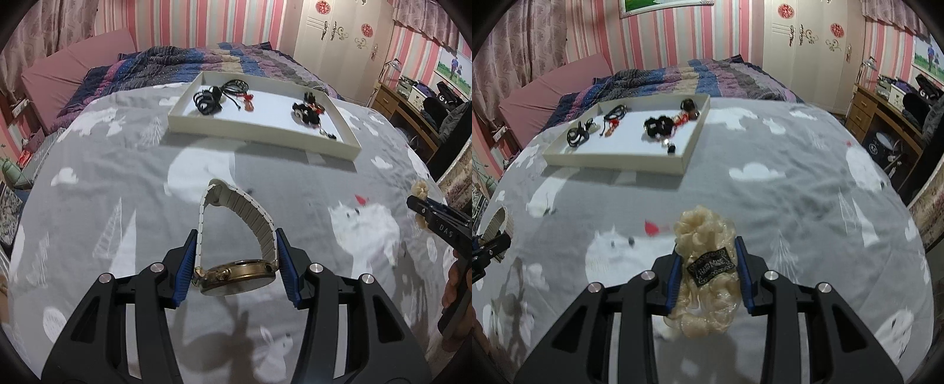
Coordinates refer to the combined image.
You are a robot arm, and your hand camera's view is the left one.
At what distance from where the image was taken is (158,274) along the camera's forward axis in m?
0.068

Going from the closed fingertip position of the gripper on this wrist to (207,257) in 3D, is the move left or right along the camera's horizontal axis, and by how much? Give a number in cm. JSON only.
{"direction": "left", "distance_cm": 2.8}

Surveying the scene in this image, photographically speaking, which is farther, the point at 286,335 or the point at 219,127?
the point at 219,127

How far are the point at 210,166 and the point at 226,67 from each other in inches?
51.36

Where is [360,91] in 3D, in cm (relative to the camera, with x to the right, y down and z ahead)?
(202.0, -155.5, 212.1)

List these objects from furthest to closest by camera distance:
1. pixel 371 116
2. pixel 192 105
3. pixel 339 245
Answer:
1. pixel 371 116
2. pixel 192 105
3. pixel 339 245

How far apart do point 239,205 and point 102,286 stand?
103mm

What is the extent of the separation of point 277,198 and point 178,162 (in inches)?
5.52

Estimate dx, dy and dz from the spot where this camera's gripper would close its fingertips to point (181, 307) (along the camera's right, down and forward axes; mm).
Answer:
(-50, 73, 5)

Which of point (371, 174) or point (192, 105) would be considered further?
point (192, 105)

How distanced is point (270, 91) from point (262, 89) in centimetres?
2.1

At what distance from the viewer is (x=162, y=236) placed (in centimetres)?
17.6

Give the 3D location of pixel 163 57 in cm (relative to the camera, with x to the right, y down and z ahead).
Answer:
(-65.3, -117.5, 123.1)

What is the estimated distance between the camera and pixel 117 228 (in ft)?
0.566

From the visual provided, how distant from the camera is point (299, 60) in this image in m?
1.839

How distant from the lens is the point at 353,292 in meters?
0.059

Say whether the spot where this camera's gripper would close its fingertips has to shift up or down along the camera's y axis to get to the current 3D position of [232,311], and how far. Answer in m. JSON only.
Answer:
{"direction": "down", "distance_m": 0.077}

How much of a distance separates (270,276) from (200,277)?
0.037 meters

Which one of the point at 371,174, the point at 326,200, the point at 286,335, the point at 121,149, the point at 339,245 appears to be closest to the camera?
the point at 286,335

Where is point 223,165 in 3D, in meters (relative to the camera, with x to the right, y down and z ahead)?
(-0.017, -0.030, 0.244)

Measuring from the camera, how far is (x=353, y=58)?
168.4 centimetres

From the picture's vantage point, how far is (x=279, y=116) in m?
0.340

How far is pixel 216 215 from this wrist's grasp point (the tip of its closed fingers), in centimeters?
7.2

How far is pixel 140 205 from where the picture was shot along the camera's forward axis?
195 millimetres

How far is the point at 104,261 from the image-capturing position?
147 millimetres

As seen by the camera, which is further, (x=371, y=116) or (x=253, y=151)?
(x=371, y=116)

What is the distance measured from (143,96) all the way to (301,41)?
229.6 cm
